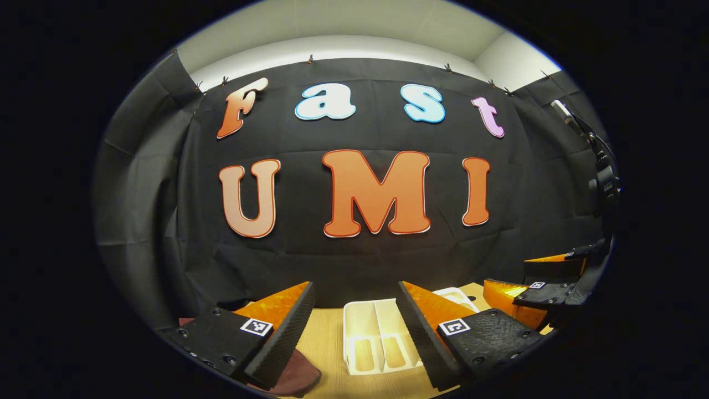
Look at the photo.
How much distance separates the camera from the point at column 266, row 188 (mm)? No need to be exact.
572 millimetres.

i need the depth for the point at column 350, row 137
(in mm) No need to be exact.
566 millimetres.

What's the range from the camera to the point at column 487, row 189 (mm)? No need to be exact.
601 millimetres.

Is the point at column 446, row 273 more remote from the camera than the point at column 388, row 330?
Yes.

In this picture, how far from the camera is the point at column 383, row 232 (mm)? No need to be exact.
588 millimetres.

distance camera the point at column 353, row 168
(in mm) No need to be exact.
561 millimetres.

